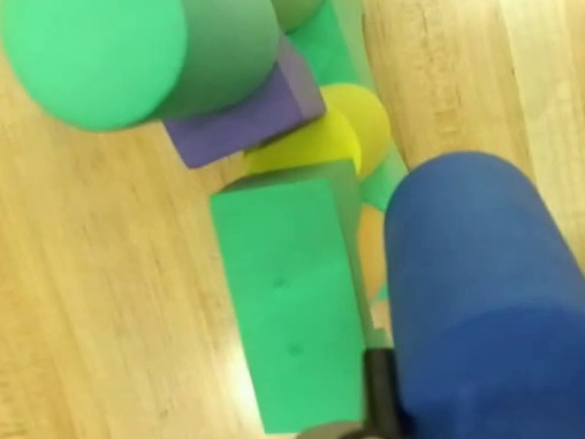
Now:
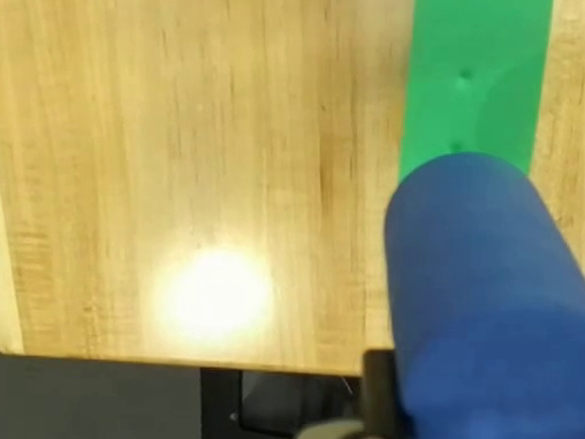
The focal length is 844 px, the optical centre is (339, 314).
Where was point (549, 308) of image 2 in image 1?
moved
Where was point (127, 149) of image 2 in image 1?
[77, 337]
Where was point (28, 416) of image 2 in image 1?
out of view
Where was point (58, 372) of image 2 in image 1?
out of view
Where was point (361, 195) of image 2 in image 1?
hidden
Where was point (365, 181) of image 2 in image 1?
hidden
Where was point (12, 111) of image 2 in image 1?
out of view
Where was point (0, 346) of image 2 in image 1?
out of view
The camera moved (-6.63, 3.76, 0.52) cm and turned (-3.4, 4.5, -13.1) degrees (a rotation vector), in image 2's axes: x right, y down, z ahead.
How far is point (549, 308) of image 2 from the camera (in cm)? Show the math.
In image 1: it moved, so can't triangulate
Estimated depth ≈ 13.9 cm
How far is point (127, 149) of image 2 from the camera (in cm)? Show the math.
In image 1: (77, 337)
Lens distortion: small
With the camera's turn undone = (77, 337) rotated by (3.4, -4.5, 13.1) degrees = (10, 218)
Disparity in x = 10 - 127 = -117 px
Pixels from centre = 10 - 339 = -329 px
Depth = (focal length × move right - pixels from centre × move ahead) / disparity = (844 × (-6.63) - (-329) × 0.52) / (-117) = (-5595.72 - (-171.08)) / (-117) = -5424.64 / (-117) = 46.4 cm
